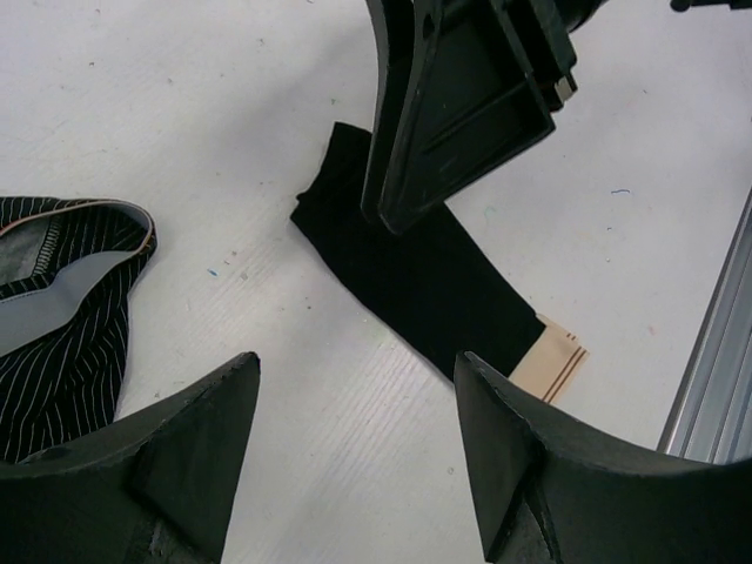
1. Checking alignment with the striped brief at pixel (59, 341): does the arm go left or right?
left
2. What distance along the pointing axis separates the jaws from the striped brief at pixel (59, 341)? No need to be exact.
~5 cm
